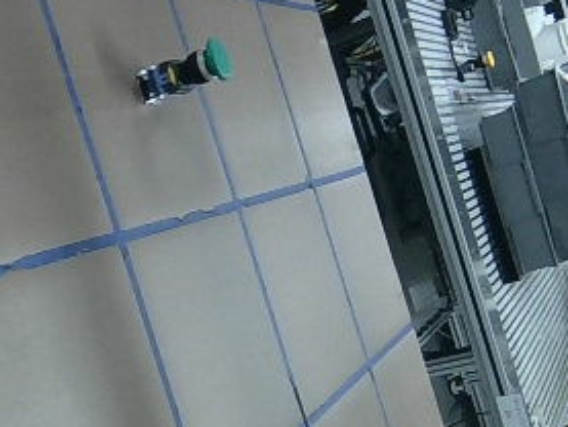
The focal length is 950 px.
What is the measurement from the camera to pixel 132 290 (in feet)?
2.490

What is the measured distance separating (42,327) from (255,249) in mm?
387

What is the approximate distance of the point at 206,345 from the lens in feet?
2.777

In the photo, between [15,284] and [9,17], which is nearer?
[15,284]

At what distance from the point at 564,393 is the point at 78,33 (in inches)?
75.99

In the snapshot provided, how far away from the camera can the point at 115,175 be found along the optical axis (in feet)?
2.582

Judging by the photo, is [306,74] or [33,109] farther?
[306,74]

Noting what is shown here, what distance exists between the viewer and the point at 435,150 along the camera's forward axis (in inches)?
78.40

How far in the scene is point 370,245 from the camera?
4.450ft

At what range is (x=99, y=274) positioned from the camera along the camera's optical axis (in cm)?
72.2

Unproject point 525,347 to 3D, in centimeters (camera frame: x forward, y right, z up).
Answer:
(214.7, 52.6, -29.7)

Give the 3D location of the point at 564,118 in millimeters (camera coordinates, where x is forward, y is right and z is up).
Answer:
(2098, 578, 193)

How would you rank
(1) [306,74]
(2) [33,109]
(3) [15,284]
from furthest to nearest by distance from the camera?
(1) [306,74] > (2) [33,109] > (3) [15,284]

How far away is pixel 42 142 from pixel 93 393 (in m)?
0.191

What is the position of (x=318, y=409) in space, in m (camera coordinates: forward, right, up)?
(1.033, 0.038, -0.213)

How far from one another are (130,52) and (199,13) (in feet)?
0.638

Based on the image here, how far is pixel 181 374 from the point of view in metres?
0.791

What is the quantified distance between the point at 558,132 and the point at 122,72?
1.445m

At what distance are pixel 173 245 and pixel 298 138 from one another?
0.402 meters

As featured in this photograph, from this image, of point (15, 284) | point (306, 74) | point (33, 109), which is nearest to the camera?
point (15, 284)

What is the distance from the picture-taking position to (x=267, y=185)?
107.8cm

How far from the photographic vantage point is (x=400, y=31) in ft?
6.543
